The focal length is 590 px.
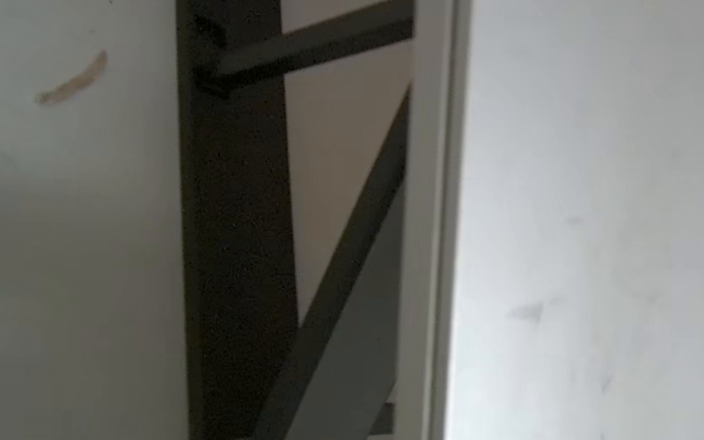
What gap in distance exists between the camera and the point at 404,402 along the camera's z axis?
63mm

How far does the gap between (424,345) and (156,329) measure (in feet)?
0.336

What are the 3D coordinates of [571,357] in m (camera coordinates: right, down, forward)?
(0.029, 0.017, 0.074)

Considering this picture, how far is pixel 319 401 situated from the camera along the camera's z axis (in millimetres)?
129

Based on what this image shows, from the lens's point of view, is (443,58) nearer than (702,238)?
Yes

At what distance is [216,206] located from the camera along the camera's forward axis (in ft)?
0.545

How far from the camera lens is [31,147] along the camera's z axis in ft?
0.477

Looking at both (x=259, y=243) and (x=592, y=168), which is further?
(x=259, y=243)

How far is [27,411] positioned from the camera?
129 mm

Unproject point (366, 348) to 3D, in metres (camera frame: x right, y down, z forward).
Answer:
(0.004, 0.026, 0.130)

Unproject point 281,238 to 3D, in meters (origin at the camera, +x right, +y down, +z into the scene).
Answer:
(-0.017, 0.006, 0.176)

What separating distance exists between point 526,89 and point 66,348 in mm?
109

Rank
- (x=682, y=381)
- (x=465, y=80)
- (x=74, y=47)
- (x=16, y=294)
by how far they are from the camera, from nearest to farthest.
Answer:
(x=465, y=80), (x=682, y=381), (x=16, y=294), (x=74, y=47)

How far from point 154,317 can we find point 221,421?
0.027 metres

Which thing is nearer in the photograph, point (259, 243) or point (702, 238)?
point (702, 238)

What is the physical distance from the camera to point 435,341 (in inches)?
2.44

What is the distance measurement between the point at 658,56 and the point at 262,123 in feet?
0.384

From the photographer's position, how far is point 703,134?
10.2cm

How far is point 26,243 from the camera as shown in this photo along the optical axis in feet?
0.455

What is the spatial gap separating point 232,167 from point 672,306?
118 millimetres

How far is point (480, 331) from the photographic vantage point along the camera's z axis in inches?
2.50

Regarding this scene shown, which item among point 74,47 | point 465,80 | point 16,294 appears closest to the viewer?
point 465,80
